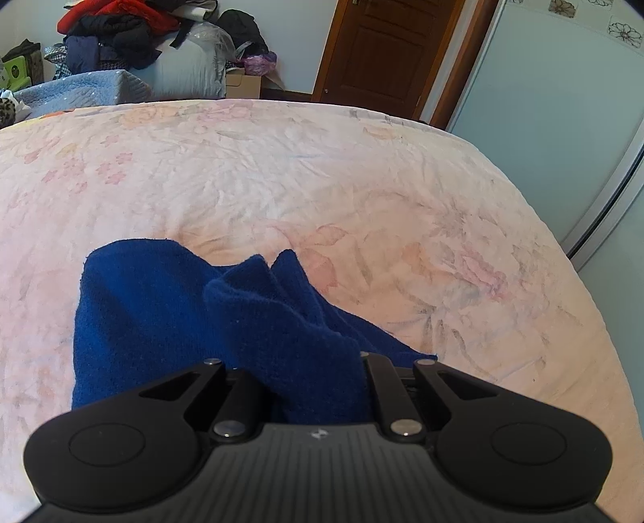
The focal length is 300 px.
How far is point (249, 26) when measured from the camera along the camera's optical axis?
54.07 inches

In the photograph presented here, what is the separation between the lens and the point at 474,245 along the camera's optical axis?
315mm

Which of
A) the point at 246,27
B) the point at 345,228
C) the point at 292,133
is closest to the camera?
the point at 345,228

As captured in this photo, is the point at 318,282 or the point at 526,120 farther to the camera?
the point at 526,120

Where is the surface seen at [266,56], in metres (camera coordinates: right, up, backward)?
(-0.318, 1.287, -1.489)

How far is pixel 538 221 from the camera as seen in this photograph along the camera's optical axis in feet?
1.33

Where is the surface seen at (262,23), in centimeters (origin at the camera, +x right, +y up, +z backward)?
(-37.4, 163.3, -150.1)

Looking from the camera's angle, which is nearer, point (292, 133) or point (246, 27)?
point (292, 133)

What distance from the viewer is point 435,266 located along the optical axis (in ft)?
0.91

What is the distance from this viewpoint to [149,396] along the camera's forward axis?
0.218 feet

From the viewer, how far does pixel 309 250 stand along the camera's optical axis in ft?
0.84

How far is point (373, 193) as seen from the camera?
0.34 meters

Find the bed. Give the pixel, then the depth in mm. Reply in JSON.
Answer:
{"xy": [362, 181], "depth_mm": 346}

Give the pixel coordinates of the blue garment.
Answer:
[169, 314]

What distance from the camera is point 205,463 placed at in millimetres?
48

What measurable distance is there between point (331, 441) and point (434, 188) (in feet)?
1.25

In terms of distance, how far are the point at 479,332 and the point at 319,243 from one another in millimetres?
165

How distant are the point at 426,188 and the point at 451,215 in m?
0.05

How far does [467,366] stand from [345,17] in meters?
2.22
